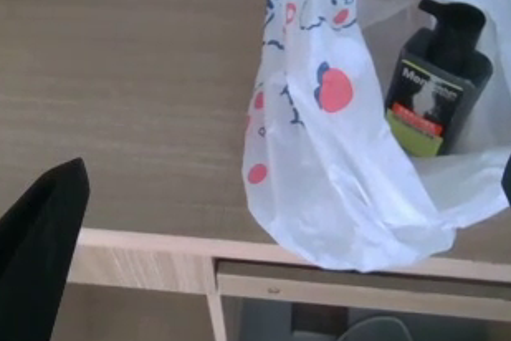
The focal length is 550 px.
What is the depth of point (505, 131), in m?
0.441
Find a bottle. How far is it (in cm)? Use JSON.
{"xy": [444, 72], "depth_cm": 38.4}
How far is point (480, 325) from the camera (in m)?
1.106
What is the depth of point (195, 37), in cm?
55.0
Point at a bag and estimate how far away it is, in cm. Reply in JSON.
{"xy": [362, 209], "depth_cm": 33.6}
